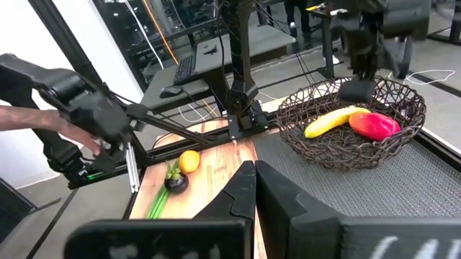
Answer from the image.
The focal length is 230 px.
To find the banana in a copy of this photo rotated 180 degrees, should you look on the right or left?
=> left
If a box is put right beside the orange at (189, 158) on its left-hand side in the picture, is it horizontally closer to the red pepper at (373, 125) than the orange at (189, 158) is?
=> no
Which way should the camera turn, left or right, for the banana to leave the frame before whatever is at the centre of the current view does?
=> left
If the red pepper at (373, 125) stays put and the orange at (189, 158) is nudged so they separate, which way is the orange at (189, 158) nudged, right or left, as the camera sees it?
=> left
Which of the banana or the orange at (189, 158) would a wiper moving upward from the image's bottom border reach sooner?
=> the orange
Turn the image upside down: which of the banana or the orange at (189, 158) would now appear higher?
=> the orange
